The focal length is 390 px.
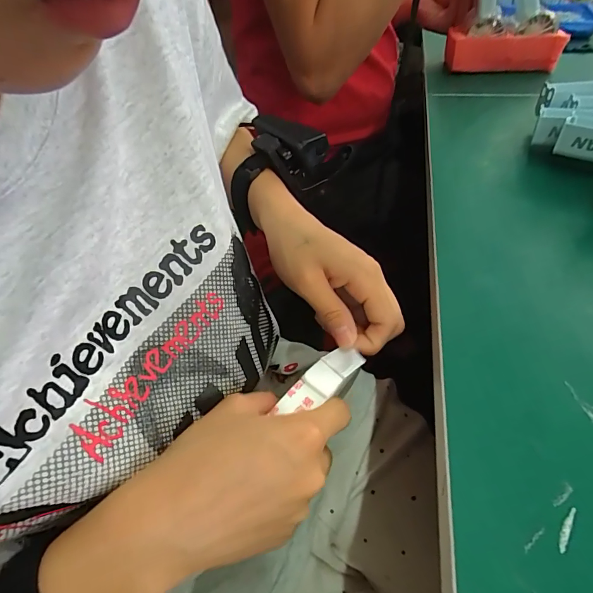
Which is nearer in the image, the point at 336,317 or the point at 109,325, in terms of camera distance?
the point at 109,325

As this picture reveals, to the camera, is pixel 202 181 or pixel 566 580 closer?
pixel 566 580

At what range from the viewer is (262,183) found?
305mm

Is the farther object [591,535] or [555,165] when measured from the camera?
[555,165]

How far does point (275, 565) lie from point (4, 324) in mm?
268

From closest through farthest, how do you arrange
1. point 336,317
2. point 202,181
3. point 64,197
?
point 64,197 → point 202,181 → point 336,317

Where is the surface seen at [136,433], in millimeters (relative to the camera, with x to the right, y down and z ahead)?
(-77, 66, 186)

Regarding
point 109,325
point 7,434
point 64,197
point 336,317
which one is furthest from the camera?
point 336,317

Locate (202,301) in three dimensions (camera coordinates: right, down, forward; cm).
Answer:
(-5.2, 0.3, 21.4)

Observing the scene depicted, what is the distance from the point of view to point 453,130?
1.833ft

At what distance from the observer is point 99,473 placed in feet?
0.563

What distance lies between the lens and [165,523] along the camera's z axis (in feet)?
0.524

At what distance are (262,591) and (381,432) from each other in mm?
155

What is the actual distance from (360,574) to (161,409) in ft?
0.831

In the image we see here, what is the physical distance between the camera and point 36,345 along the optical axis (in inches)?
5.86

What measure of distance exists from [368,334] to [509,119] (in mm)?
416

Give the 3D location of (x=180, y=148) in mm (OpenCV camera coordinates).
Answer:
(-61, -78, 203)

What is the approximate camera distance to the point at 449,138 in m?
0.559

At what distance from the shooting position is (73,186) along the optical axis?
6.46 inches

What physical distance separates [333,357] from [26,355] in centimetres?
16.2

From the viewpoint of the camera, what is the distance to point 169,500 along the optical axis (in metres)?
0.164

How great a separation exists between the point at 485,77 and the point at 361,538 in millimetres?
604

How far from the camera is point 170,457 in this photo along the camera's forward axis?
180 millimetres
